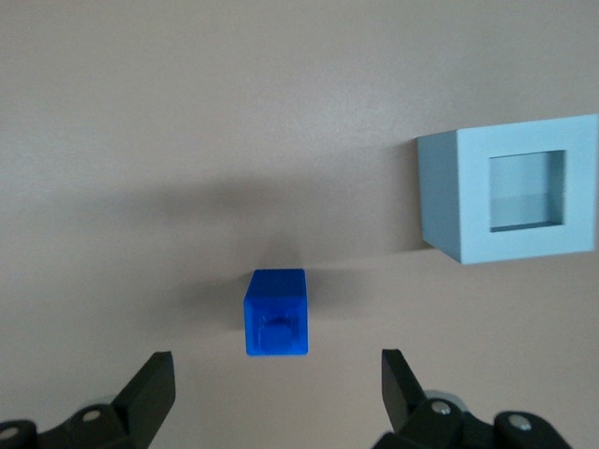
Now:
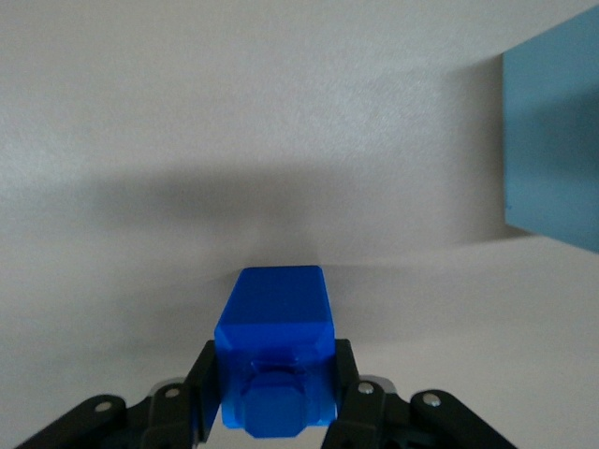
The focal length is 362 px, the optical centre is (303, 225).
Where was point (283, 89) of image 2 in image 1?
[284, 154]
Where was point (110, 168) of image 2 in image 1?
[174, 200]
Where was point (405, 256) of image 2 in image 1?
[359, 260]
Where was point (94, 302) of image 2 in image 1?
[158, 284]
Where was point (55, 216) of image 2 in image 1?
[137, 228]
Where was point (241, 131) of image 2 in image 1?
[258, 179]
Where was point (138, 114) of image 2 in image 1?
[194, 167]
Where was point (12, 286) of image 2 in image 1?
[106, 272]
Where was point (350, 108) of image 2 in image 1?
[325, 167]
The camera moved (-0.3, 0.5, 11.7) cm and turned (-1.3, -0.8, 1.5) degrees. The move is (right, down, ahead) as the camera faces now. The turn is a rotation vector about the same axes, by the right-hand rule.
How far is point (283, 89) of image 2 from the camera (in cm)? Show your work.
In image 1: (284, 154)
Lens distortion: small
Without the rotation = (284, 154) rotated by (1.3, 0.8, -1.5) degrees = (287, 146)
Disparity in y = 146 - 89 = 57 px
Pixels from centre = 146 - 225 = -79 px
Depth = (focal length * move down - pixels from centre * move ahead) / disparity = (362 * 0.5 - (-79) * 11.7) / 57 = (181 - (-924.3)) / 57 = 1105.3 / 57 = 19.4 cm
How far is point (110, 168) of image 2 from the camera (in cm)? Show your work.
In image 1: (174, 200)
Lens distortion: small
Without the rotation = (174, 200) rotated by (1.3, 0.8, -1.5) degrees = (179, 195)
Disparity in x = 179 - 110 = 69 px
Pixels from centre = 179 - 303 = -124 px
Depth = (focal length * move right - pixels from centre * move ahead) / disparity = (362 * (-0.3) - (-124) * 11.7) / 69 = (-108.6 - (-1450.8)) / 69 = 1342.2 / 69 = 19.5 cm
